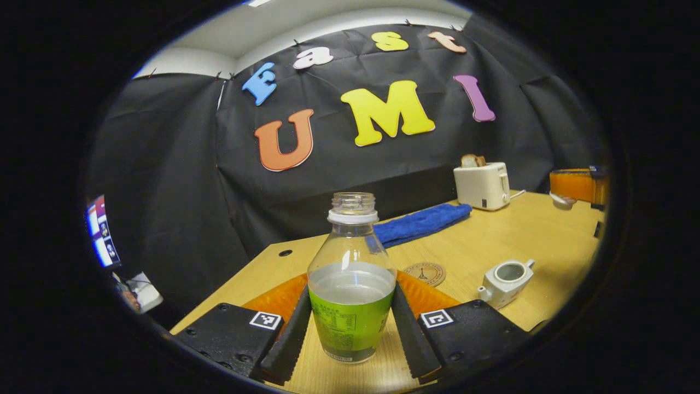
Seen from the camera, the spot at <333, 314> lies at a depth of 9.2 cm.
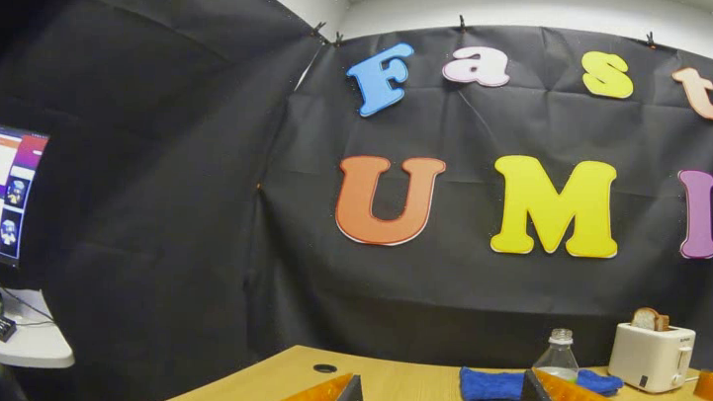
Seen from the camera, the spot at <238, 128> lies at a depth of 87.2 cm.
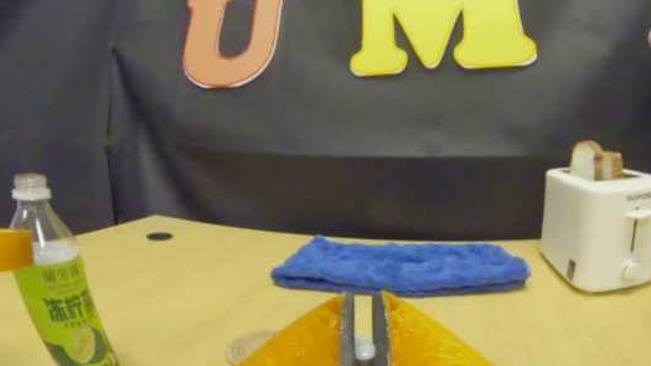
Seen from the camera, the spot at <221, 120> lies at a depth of 85.1 cm.
